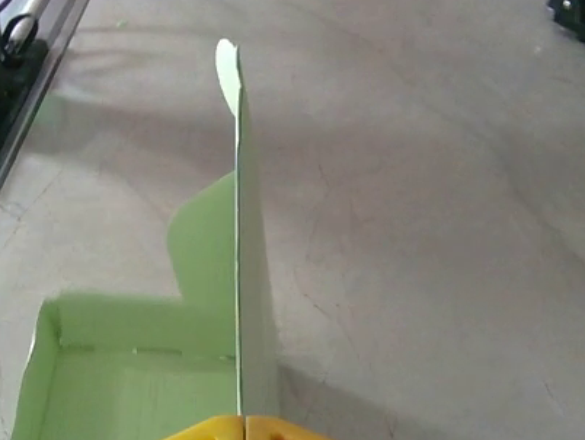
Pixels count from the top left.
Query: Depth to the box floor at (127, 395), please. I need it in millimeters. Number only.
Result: 281
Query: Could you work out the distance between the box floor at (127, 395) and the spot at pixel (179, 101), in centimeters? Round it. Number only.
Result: 26
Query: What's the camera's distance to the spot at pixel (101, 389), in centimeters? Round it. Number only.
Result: 28
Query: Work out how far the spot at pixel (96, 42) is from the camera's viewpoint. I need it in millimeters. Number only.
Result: 530
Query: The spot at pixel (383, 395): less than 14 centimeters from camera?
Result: No.
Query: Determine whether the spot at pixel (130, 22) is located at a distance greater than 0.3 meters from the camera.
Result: Yes.
